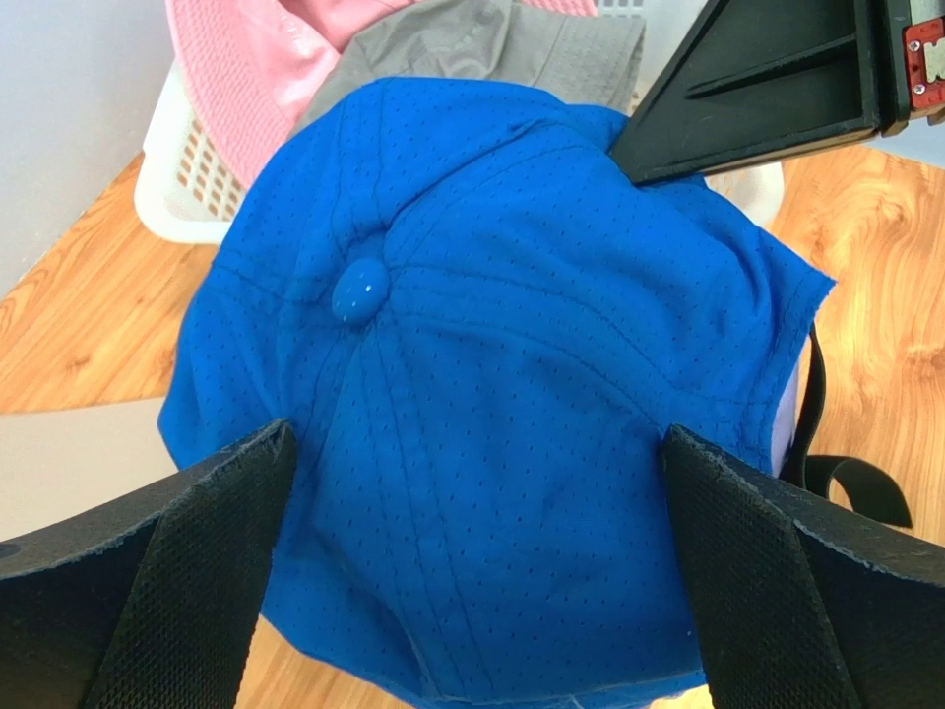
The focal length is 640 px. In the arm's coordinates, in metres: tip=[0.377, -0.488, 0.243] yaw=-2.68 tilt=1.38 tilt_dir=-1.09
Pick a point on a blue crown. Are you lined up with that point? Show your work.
Blue crown: at (476, 369)
Spot straight below the gripper: (476, 442)
Error right in the picture ≈ 0.003 m
Error up in the picture ≈ 0.005 m
Picture right, in the arm's axes = (cos(yaw), sin(yaw)) = (cos(-2.68), sin(-2.68)) = (-0.895, -0.445)
Picture up, in the arm's axes = (-sin(yaw), cos(yaw)) = (0.445, -0.895)
Move = error right * picture right + error up * picture up = 0.003 * (-0.895, -0.445) + 0.005 * (0.445, -0.895) = (0.000, -0.006) m
New position = tip + move = (0.377, -0.488) + (0.000, -0.006) = (0.377, -0.494) m
Length of the move = sqrt(0.000^2 + (-0.006)^2) = 0.006 m
Lined up (within 0.02 m)? 0.006 < 0.02, so yes
